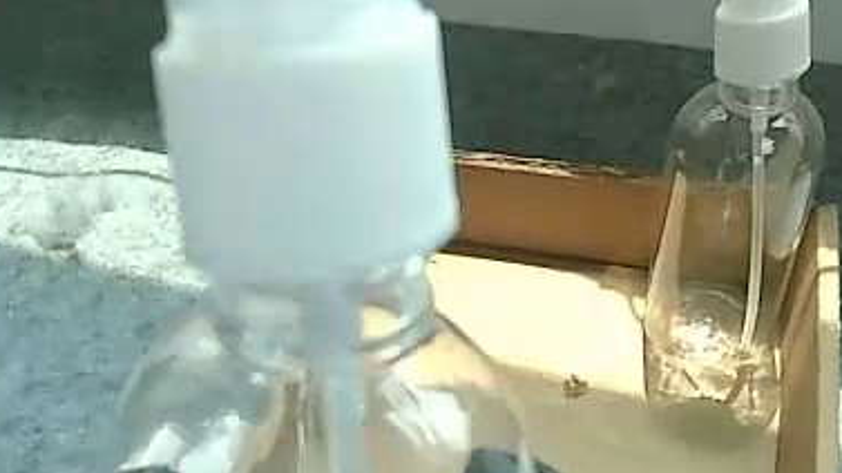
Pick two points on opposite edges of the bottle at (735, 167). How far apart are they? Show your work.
Actual span ≈ 4.1 cm
Opposite edges: (666, 155), (815, 181)
Span in the image = √((815 − 666)² + (181 − 155)²) = 151 px
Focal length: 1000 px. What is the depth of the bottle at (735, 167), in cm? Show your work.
Distance from the camera = focal length × actual span / span in the image = 1000 × 4.1 / 151 = 27.2 cm
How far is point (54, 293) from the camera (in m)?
0.389
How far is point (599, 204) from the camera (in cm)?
34.5
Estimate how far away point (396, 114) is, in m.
0.088
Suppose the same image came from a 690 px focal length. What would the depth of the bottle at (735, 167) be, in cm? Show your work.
Distance from the camera = focal length × actual span / span in the image = 690 × 4.1 / 151 = 18.7 cm
